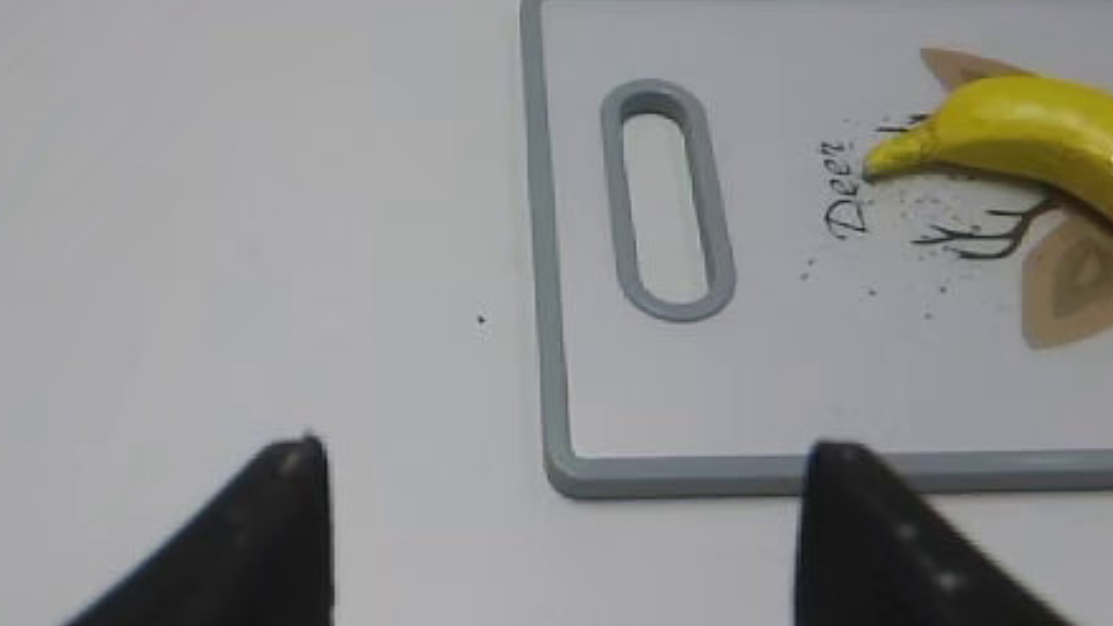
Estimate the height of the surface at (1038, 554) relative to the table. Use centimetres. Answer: 0.0 cm.
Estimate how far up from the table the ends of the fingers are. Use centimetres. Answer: 22.7 cm.
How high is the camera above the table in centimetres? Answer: 34.0 cm.
